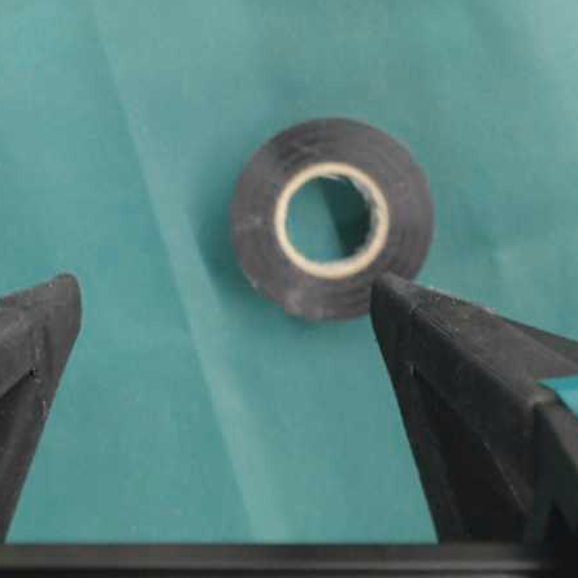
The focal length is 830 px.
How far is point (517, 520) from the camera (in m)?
0.120
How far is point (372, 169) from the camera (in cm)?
27.2
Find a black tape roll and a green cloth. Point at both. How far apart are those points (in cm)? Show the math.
Black tape roll: pixel (321, 148), depth ≈ 27.3 cm
Green cloth: pixel (64, 111), depth ≈ 29.5 cm
Difference in the image plane ≈ 9.0 cm
Depth difference = 29.5 - 27.3 = 2.2 cm
Straight-line distance = √(difference in the image plane² + depth difference²) = √(9.0² + 2.2²) = 9.3 cm
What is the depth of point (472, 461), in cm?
13.0
